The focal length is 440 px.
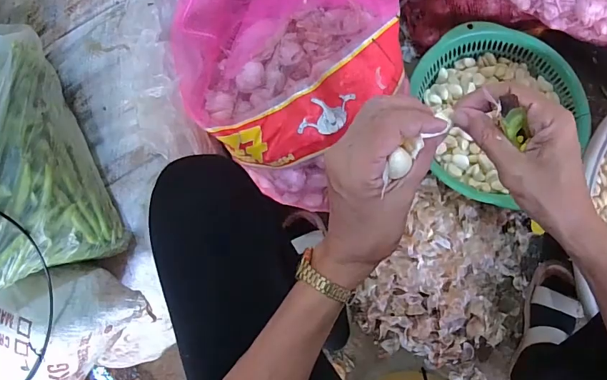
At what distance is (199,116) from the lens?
55.5 centimetres

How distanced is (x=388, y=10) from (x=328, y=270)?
0.382 metres

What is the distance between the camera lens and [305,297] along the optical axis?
320mm

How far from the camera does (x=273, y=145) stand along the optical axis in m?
0.559

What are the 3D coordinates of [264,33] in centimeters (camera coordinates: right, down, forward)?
(-6.0, -21.6, 58.4)

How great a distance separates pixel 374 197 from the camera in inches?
11.60

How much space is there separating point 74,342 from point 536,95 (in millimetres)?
518

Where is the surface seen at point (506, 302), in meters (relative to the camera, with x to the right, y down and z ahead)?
(0.362, 0.196, 0.715)

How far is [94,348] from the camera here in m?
0.476

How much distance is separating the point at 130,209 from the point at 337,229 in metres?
0.343

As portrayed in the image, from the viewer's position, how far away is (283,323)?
12.46 inches

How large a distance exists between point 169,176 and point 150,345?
0.384m

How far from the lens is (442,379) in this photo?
0.716 metres

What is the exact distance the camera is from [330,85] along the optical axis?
0.544 meters

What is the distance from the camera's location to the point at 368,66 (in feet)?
1.758

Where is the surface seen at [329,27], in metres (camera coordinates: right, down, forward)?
(0.027, -0.224, 0.576)
